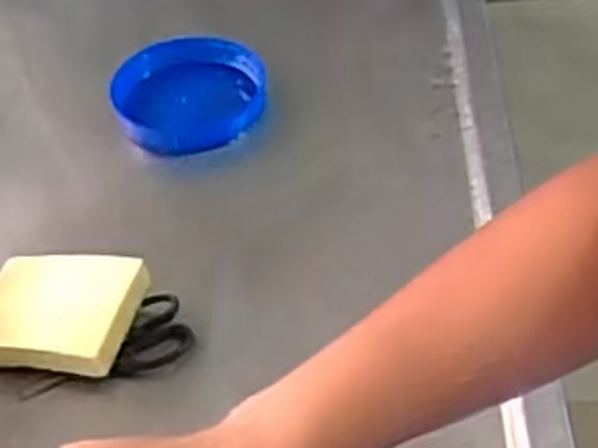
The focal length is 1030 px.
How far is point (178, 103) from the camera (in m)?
0.837
